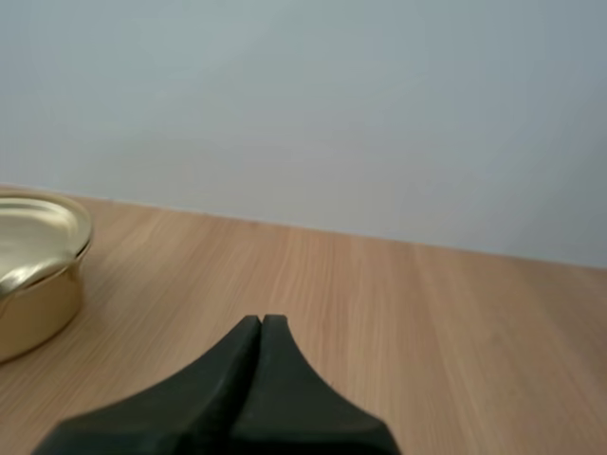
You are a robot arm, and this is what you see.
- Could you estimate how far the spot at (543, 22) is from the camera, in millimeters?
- 369 mm.
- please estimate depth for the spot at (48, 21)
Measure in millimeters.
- About 415 mm from the camera.
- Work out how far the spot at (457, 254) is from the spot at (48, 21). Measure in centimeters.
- Approximately 56.6 cm.
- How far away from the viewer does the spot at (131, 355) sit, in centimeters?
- 28.8 cm.
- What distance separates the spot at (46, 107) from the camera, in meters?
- Roughly 0.465 m.
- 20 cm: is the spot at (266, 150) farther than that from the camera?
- yes
